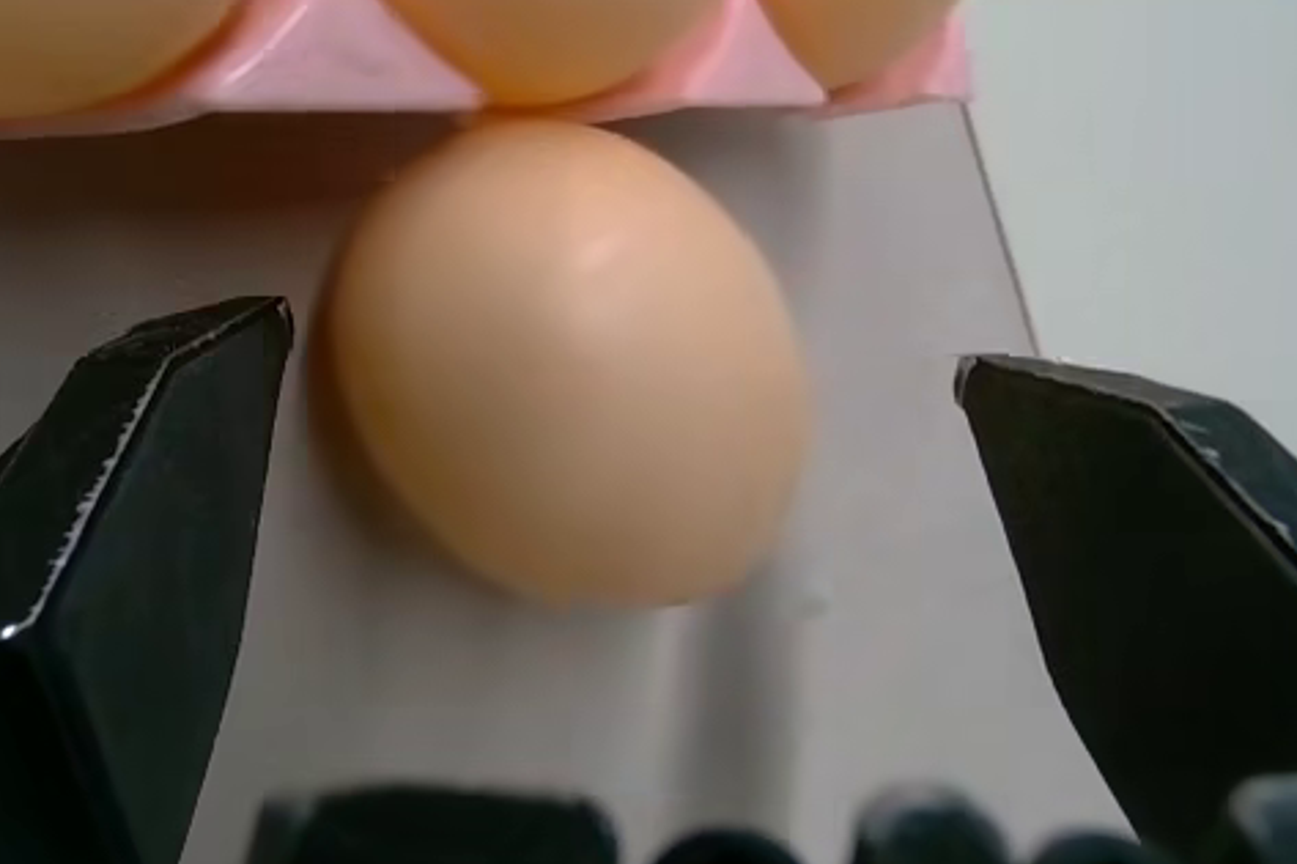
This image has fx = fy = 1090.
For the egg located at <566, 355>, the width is 4.8 centimetres.
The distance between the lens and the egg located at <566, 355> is 8.8 centimetres.
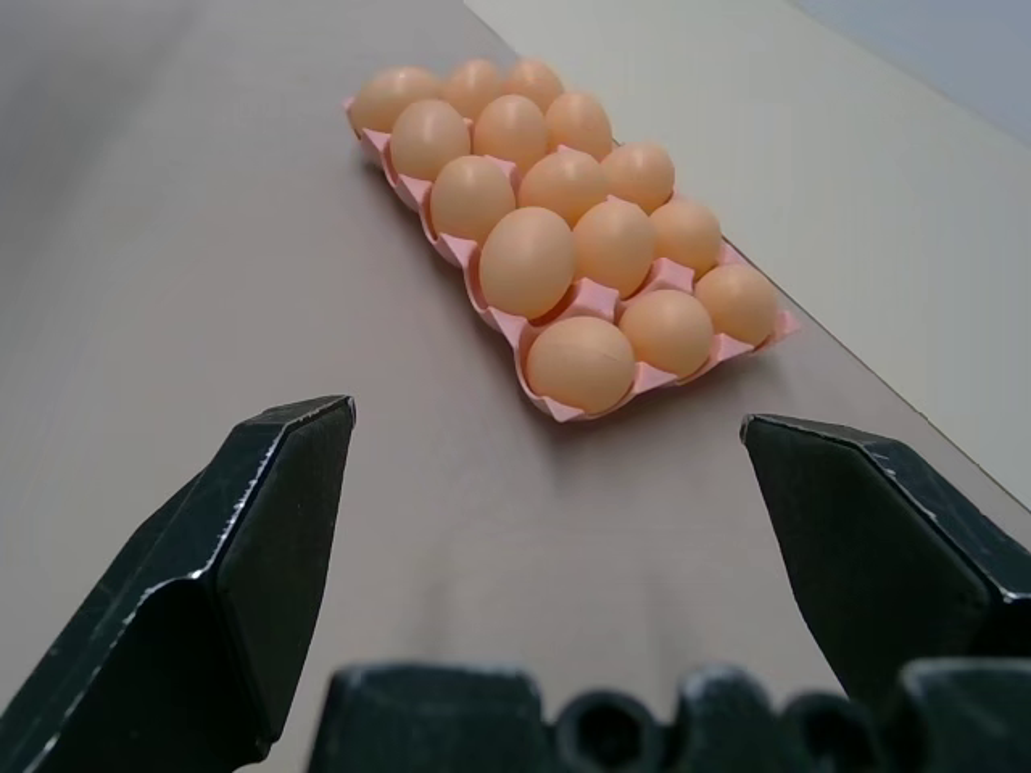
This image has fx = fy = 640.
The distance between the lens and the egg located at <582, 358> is 24.7 centimetres.
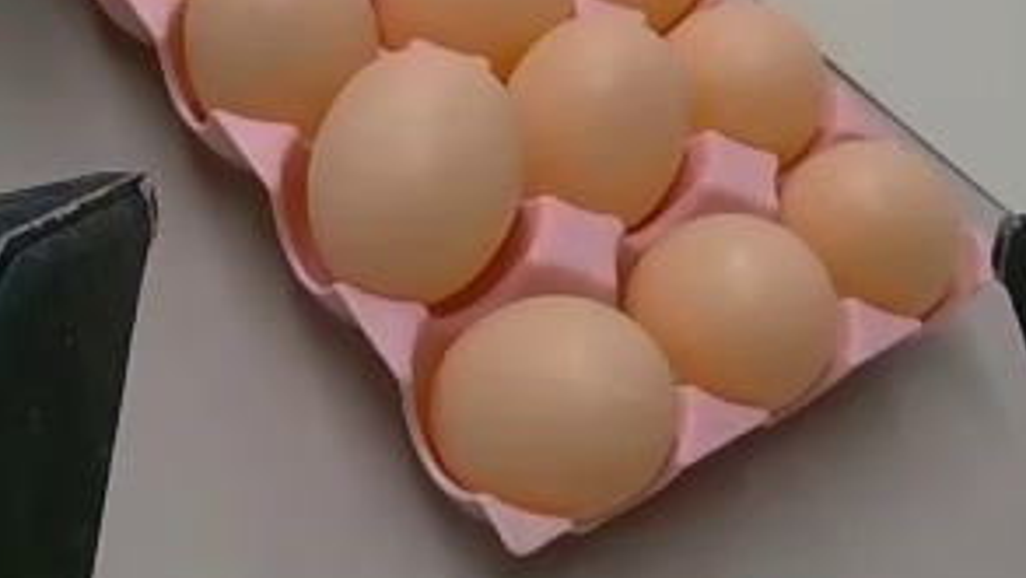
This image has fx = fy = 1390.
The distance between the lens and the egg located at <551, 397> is 23.9 centimetres.
